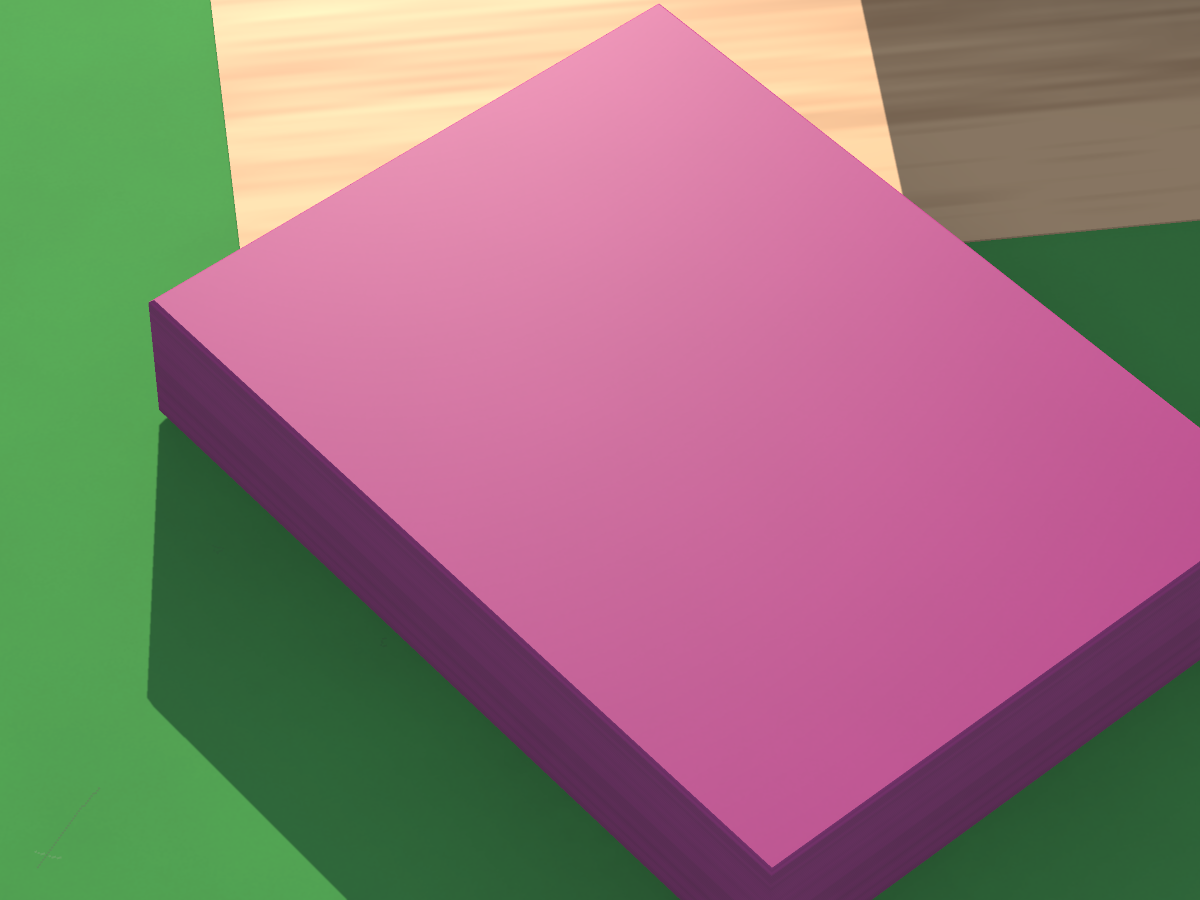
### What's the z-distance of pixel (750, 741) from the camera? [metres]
0.705 m

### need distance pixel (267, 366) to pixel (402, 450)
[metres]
0.032 m

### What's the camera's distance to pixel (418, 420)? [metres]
0.752 m

